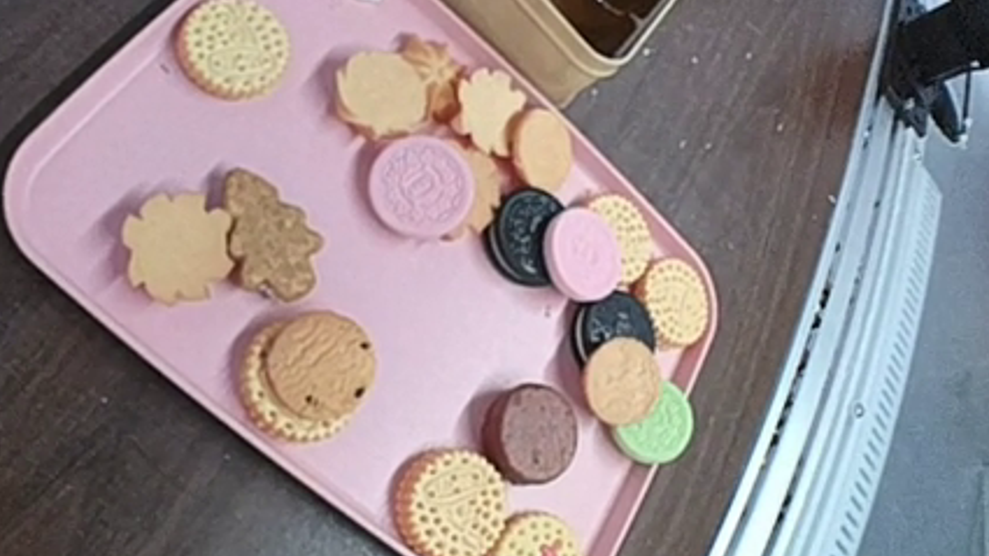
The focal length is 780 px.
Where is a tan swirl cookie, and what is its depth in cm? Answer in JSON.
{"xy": [178, 238], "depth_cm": 28.3}
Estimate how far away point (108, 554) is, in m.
0.259
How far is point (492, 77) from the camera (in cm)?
36.2
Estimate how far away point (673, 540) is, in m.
0.374
